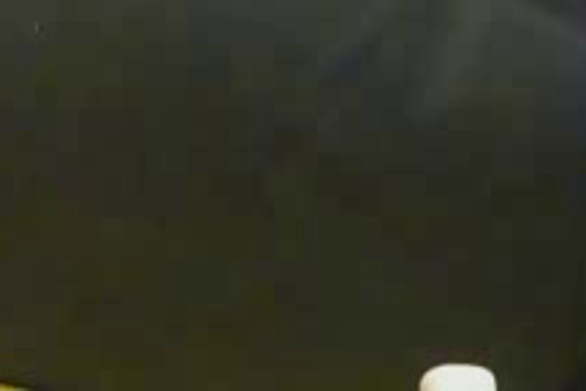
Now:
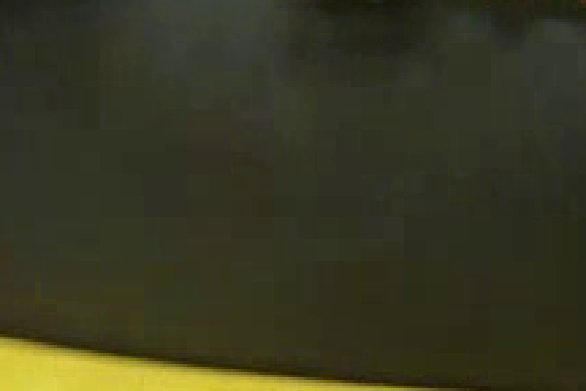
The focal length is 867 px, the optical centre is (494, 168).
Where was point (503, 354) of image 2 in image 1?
out of view
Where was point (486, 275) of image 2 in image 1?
out of view
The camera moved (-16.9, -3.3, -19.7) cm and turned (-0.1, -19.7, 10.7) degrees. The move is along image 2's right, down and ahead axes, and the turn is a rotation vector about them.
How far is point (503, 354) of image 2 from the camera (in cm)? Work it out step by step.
Same point in image 1: out of view, so can't triangulate
Depth by eye ~ 67.8 cm
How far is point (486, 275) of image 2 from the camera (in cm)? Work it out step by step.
Same point in image 1: out of view, so can't triangulate
Depth by eye ~ 65.1 cm
